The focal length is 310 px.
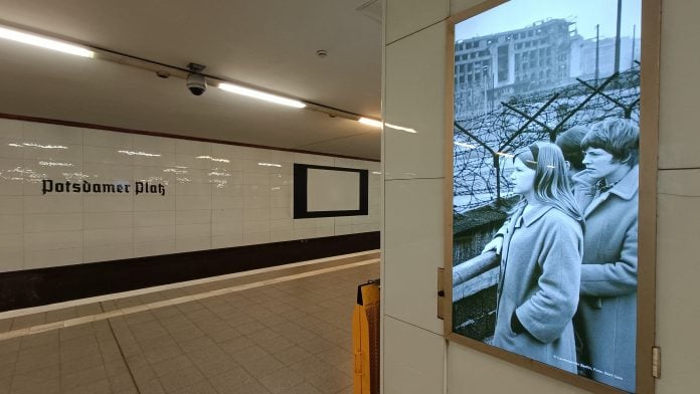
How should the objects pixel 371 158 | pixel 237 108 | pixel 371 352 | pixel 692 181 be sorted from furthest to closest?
pixel 371 158
pixel 237 108
pixel 371 352
pixel 692 181

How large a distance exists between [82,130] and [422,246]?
6938 millimetres

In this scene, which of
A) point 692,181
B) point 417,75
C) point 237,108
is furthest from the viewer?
point 237,108

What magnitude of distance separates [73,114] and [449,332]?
259 inches

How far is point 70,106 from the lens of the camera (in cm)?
474

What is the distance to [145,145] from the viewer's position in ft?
21.3

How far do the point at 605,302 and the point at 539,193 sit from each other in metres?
0.42

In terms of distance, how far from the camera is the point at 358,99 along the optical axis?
14.9 ft

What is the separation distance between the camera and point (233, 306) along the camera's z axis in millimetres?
5102

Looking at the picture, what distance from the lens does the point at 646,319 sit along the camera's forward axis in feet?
3.10

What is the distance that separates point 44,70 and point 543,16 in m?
4.74

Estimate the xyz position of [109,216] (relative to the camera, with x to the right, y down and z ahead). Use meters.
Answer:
(-4.66, 0.38, 6.01)

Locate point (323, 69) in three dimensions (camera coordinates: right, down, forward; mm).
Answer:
(-302, -1441, 3521)

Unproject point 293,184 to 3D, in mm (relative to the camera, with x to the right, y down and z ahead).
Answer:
(-1640, -363, 8969)

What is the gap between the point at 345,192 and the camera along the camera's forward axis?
10.5 meters

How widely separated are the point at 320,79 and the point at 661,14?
3272 mm

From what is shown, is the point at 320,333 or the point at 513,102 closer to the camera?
the point at 513,102

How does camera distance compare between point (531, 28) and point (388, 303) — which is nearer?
point (531, 28)

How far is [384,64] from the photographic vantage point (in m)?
1.82

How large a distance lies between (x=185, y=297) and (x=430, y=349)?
529cm

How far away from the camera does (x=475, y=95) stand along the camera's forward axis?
1.41 m

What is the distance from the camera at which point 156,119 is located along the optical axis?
18.1ft

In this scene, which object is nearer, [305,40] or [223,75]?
[305,40]
